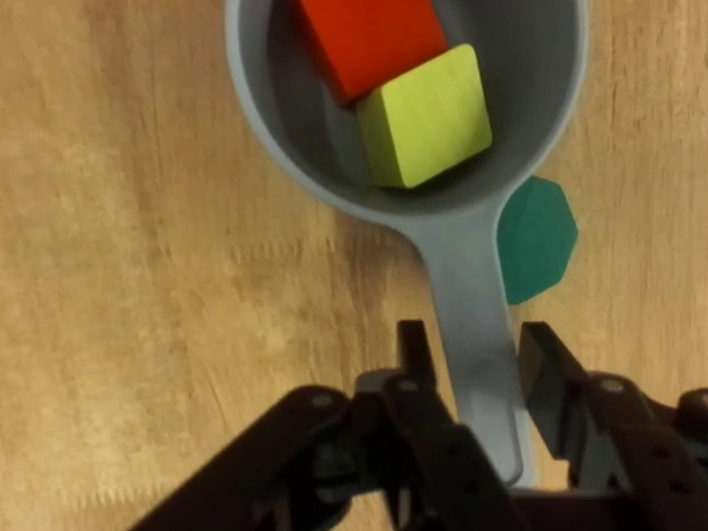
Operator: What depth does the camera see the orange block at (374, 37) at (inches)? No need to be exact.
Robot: 6
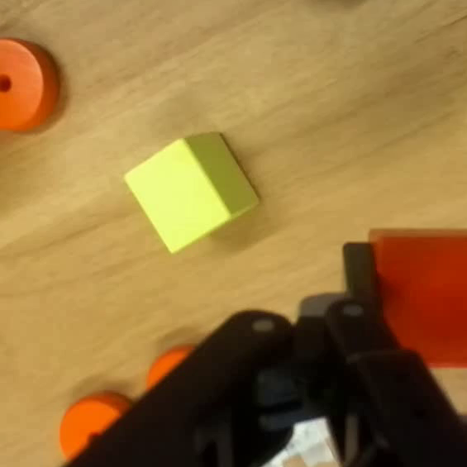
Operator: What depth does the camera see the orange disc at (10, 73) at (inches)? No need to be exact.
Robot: 10
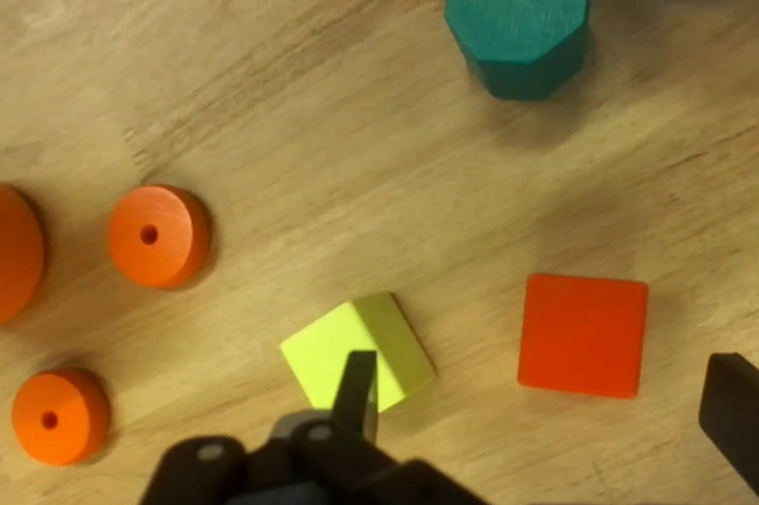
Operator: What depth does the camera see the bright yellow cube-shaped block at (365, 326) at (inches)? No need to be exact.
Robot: 7
